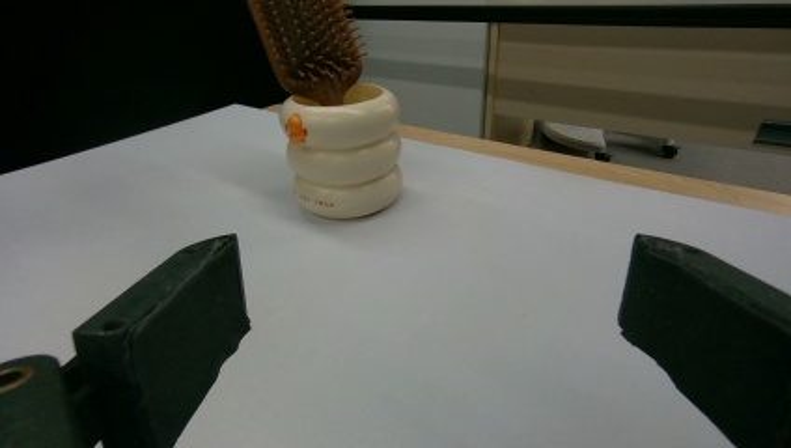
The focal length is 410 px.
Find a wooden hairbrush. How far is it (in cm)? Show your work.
Pixel: (308, 34)
Edge pixels: (267, 53), (360, 53)
Size in the image = 360 - 267 = 93 px
True size ~ 7.8 cm
Distance from the camera = focal length * true size / size in the image = 410 * 7.8 / 93 = 34.4 cm
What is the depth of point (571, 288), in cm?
27.1
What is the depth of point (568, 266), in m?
0.290
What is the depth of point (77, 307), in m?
0.276
